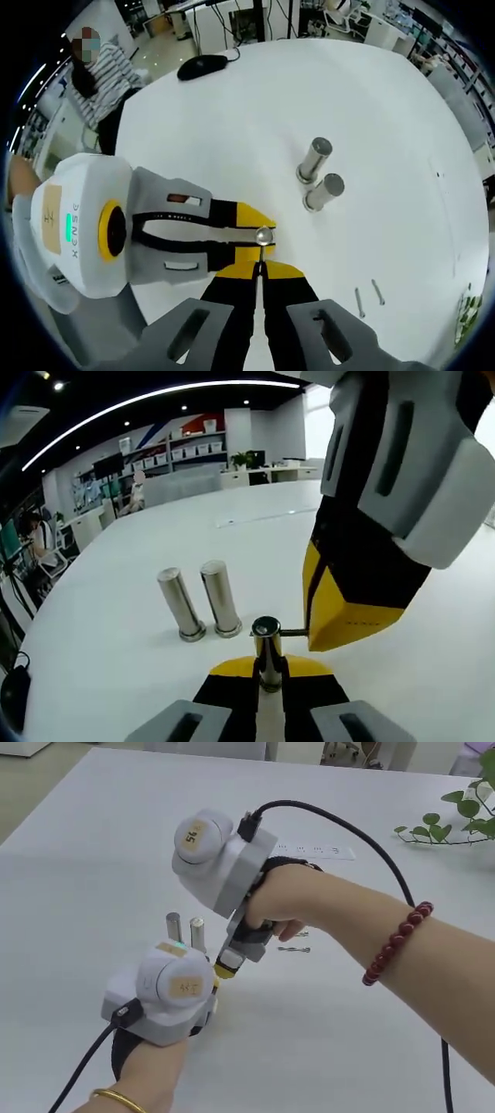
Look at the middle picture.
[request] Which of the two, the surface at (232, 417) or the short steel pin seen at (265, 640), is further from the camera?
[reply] The surface at (232, 417).
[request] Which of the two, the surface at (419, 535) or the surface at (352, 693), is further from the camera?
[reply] The surface at (352, 693).
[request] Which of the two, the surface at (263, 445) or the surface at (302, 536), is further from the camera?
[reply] The surface at (263, 445).
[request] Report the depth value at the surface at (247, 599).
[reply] 20.3 cm.
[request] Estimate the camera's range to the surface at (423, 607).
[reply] 14.2 cm.
